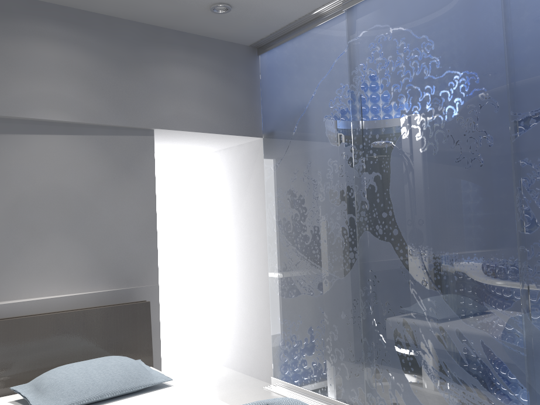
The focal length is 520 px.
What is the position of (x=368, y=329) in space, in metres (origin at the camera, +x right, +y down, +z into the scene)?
(0.62, 0.80, 3.28)

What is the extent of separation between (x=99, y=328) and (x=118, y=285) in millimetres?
382

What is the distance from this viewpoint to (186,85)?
12.6 feet

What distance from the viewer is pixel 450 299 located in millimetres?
2804

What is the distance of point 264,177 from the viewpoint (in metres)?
4.21

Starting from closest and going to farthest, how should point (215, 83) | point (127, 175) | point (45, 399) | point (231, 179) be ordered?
point (45, 399) → point (127, 175) → point (215, 83) → point (231, 179)

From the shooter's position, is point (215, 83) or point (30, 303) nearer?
point (30, 303)

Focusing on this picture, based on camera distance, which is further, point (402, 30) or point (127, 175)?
point (127, 175)

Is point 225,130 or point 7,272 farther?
point 225,130

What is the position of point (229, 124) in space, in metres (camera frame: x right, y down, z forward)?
(-0.32, -0.61, 4.05)

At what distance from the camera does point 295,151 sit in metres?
3.89

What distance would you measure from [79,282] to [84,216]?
1.40ft

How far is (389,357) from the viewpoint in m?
3.15

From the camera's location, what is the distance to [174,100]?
3.77 metres

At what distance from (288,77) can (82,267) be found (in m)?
2.02

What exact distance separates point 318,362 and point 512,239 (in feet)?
5.69

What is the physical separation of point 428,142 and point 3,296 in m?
2.62

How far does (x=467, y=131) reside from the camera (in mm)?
2711

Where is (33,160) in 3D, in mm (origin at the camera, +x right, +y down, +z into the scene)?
(-1468, -260, 3201)

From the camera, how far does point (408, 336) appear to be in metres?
3.03

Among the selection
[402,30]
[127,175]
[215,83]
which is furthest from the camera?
[215,83]

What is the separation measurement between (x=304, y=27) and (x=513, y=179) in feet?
6.46

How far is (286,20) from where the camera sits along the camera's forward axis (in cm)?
374
